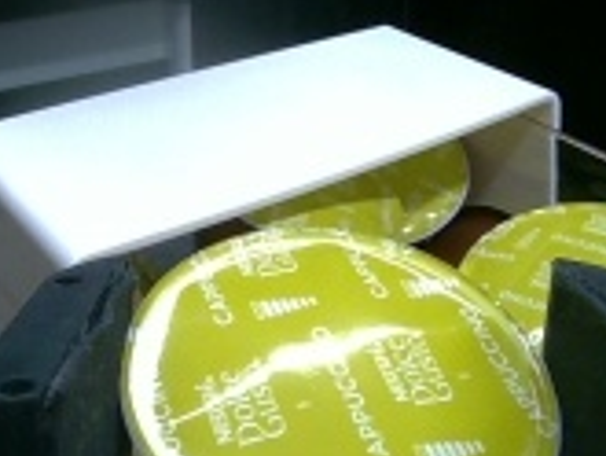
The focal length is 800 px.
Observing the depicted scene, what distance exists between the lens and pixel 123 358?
88 millimetres

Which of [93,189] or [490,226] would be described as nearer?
[93,189]

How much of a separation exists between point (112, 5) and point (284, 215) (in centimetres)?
180.6

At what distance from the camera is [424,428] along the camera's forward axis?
8.6cm

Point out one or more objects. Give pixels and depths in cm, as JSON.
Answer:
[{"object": "yellow foil lid", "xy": [336, 384], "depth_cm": 8.9}, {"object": "white-topped capsule holder", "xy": [218, 145], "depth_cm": 17.8}]

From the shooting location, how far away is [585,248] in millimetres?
188

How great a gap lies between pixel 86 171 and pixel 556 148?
4.86 inches

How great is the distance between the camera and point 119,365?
0.089m

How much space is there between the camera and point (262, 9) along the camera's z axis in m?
2.142

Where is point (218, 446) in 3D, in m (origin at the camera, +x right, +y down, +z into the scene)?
(-0.009, 0.022, 0.081)

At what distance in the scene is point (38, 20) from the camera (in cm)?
175.5

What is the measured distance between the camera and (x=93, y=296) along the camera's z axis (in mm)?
85

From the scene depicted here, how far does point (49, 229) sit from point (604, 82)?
59.56 inches

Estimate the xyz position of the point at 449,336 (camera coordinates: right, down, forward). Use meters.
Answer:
(0.017, 0.013, 0.096)

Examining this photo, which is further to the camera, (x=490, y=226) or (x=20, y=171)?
(x=490, y=226)

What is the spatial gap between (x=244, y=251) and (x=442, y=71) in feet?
0.450

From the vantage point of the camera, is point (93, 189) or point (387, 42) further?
point (387, 42)

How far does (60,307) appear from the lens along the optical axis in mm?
83
